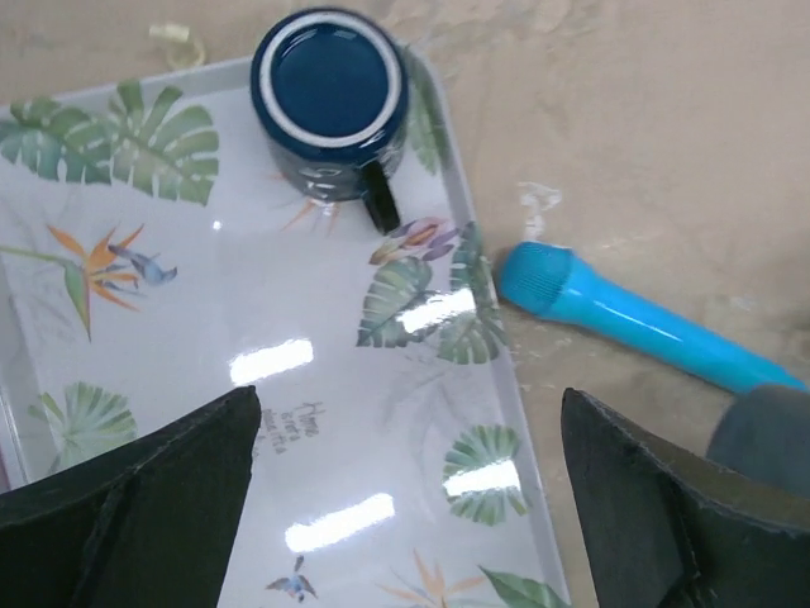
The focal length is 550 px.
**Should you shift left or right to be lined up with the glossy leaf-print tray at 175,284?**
Left.

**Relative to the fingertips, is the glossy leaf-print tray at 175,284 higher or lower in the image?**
Higher.

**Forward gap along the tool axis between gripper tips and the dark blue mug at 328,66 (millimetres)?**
Roughly 194 mm.

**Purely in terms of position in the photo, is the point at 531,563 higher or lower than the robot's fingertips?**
Lower.

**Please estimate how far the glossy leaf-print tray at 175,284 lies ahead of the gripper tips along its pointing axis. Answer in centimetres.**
Roughly 16.2 cm.

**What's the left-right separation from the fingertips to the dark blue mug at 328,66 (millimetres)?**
Left: 47 mm.

